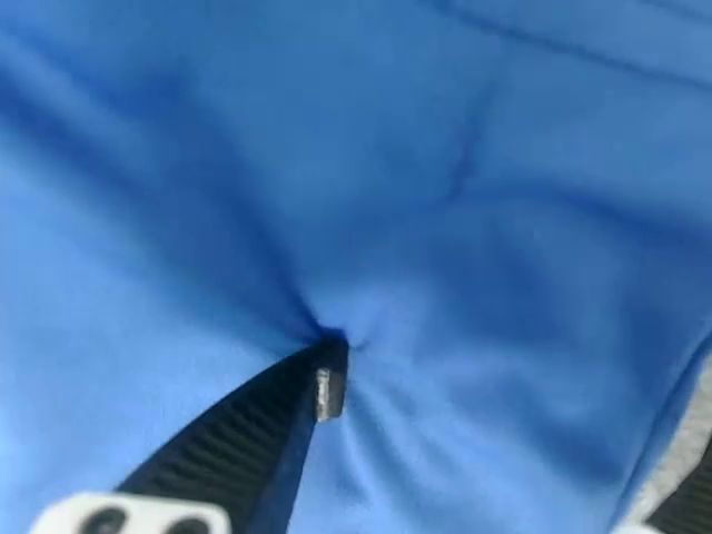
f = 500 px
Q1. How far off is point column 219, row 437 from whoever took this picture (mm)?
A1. 92 mm.

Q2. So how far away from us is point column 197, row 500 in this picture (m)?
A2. Estimated at 0.080 m.

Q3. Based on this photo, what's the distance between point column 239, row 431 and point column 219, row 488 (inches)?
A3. About 0.5 in apart.

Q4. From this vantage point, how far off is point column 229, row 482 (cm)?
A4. 8.4 cm, roughly.

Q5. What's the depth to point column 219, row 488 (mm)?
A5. I'd estimate 83 mm.

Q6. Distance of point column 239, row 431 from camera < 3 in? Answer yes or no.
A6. No

